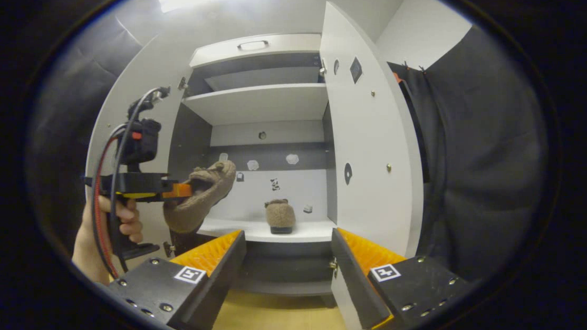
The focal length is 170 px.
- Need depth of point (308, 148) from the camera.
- 67.4 centimeters from the camera.
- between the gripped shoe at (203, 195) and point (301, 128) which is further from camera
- Point (301, 128), I'd say.
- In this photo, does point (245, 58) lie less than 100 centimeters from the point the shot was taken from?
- Yes.
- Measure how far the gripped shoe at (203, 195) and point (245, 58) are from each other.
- My estimate is 51.5 centimeters.
